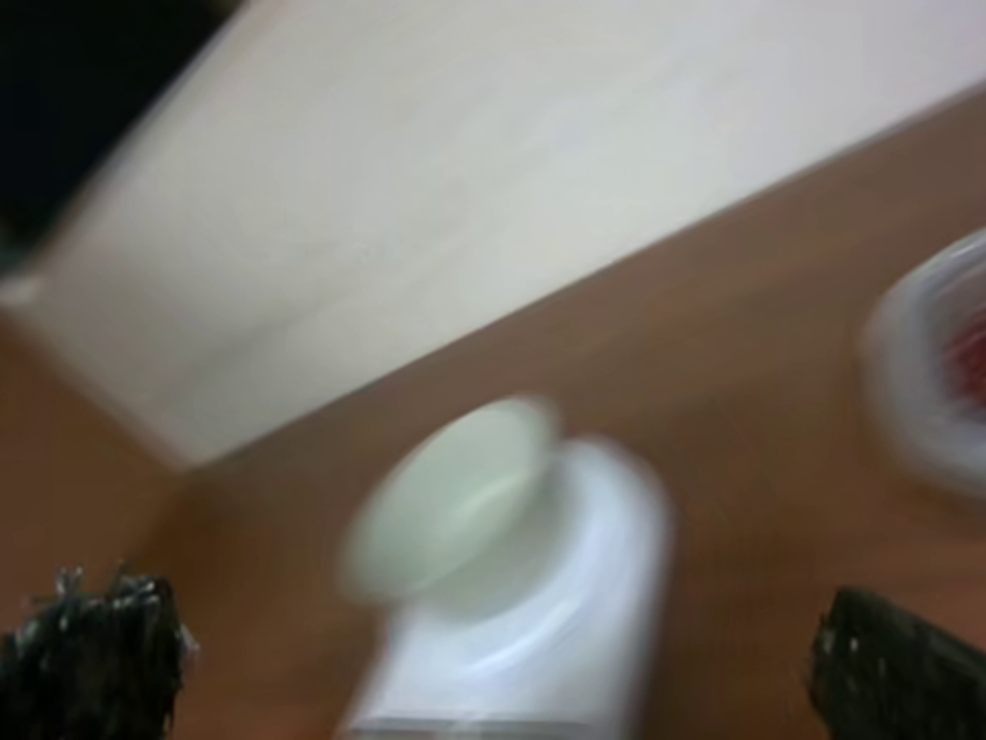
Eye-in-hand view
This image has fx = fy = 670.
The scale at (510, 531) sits 7.6 in from the gripper's fingertips.
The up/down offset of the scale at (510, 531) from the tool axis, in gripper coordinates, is 4.3 in down.
